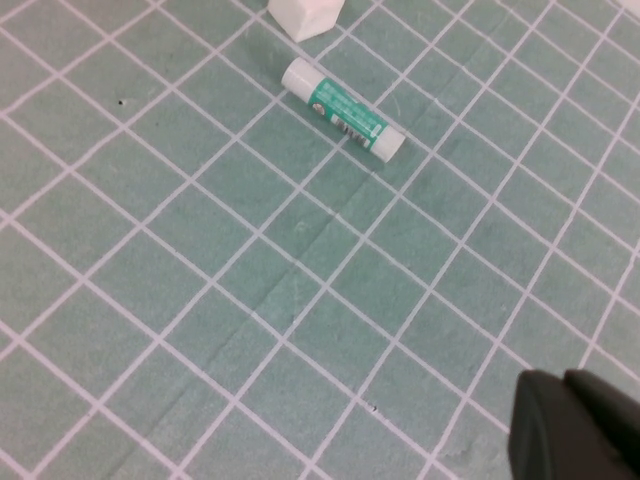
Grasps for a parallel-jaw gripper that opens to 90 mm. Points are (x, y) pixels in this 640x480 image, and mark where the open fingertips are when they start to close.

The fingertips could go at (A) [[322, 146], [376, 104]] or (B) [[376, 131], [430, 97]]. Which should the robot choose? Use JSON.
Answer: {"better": "A", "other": "finger_hits_object"}

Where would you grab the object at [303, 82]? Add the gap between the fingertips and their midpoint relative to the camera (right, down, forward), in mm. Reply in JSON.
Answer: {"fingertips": [[310, 145], [362, 89]], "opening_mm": 61, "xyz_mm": [16, -84, 385]}

